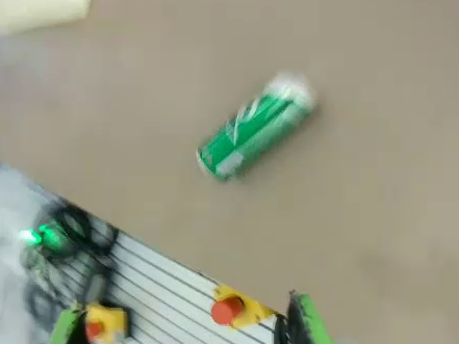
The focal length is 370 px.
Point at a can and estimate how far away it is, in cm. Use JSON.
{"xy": [256, 127], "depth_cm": 36.8}
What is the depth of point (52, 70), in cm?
64.3
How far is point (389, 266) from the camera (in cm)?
34.1
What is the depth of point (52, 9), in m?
0.590
